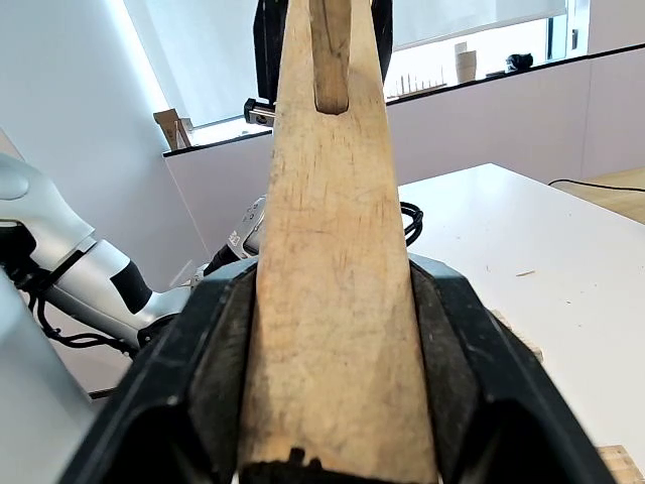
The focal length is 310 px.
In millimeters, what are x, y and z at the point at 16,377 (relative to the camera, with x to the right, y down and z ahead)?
(-204, 82, 197)

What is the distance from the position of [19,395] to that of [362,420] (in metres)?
0.25

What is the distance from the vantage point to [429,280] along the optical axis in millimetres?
73

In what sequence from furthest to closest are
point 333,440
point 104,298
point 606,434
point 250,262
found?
1. point 104,298
2. point 606,434
3. point 250,262
4. point 333,440

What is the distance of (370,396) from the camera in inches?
2.67

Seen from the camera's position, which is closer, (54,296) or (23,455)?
(23,455)

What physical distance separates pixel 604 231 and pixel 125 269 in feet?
2.37

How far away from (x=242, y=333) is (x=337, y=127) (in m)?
0.08

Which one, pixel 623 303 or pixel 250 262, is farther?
pixel 623 303

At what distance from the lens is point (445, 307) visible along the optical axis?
2.54 inches

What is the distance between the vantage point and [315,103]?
0.11 m

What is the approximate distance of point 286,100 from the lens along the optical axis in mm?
114

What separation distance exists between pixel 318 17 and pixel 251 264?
78mm

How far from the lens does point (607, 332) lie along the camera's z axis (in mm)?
343

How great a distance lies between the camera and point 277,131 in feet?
0.35

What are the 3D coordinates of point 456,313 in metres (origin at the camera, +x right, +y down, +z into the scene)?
(0.026, 0.012, 0.063)

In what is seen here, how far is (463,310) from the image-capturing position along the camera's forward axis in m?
0.06

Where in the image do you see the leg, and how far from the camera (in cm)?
(333, 282), 8.0 cm
